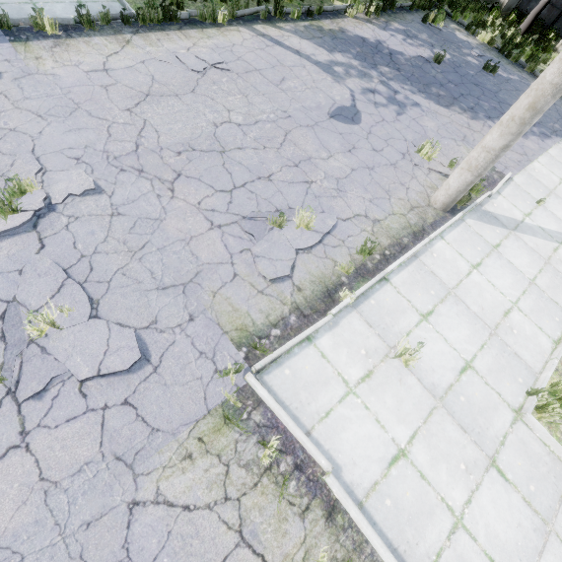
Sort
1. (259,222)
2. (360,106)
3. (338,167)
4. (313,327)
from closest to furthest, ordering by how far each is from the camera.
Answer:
(313,327) → (259,222) → (338,167) → (360,106)

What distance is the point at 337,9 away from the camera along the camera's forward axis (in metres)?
11.9

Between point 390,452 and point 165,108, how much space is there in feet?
24.6

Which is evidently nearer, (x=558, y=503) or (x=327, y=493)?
(x=327, y=493)

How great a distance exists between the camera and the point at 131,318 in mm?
4321

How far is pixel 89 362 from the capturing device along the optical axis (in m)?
3.89

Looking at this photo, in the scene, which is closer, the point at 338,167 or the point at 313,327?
the point at 313,327

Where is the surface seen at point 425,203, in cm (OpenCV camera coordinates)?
(332, -177, 717)

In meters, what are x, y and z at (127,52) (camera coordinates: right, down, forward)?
(-3.56, -5.31, 7.34)

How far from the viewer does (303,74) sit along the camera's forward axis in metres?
8.81

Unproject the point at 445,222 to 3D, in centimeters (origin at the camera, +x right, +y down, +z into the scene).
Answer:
(368, -131, 700)

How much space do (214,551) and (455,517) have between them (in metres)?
3.01

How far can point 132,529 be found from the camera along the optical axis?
10.7ft

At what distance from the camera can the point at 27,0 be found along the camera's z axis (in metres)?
7.43

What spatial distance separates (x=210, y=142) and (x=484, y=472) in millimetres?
7303

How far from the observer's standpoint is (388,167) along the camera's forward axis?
24.8ft

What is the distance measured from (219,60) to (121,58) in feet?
7.54

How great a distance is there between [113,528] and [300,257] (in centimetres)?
423

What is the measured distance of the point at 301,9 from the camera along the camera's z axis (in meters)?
10.4

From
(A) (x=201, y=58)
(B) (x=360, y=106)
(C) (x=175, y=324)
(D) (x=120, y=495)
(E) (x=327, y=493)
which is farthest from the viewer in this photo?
(B) (x=360, y=106)

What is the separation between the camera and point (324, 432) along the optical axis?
13.7 ft

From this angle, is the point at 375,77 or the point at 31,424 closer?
the point at 31,424

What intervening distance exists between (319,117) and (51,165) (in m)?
5.89
